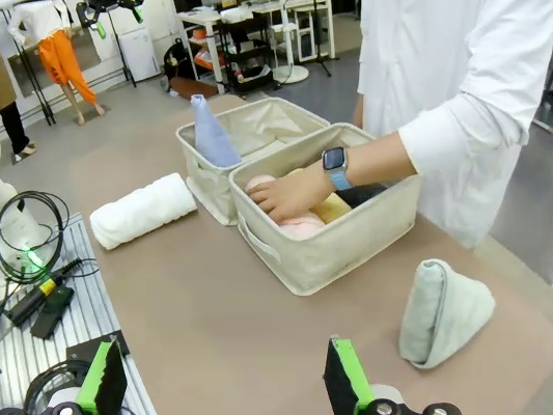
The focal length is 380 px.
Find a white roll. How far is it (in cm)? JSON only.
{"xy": [164, 200], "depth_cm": 74.4}
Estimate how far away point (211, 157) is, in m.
0.766
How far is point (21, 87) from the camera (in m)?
3.502
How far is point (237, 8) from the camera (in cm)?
280.0
